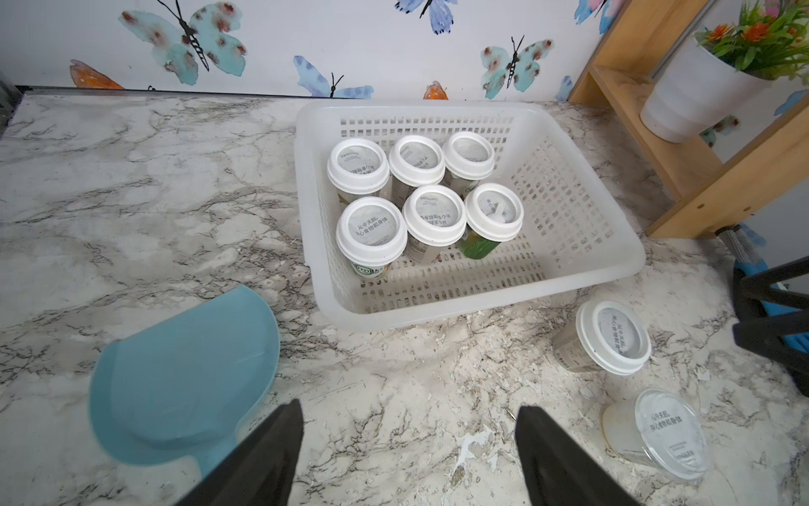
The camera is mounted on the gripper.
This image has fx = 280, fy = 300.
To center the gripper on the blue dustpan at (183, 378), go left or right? left
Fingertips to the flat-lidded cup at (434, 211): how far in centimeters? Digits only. 23.7
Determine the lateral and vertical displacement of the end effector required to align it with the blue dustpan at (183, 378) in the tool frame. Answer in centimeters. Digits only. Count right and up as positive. -20.9, -12.5
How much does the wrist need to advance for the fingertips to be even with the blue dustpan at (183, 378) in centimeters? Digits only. 12.6
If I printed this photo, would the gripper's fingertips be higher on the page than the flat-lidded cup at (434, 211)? no
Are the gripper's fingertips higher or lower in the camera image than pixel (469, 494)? higher
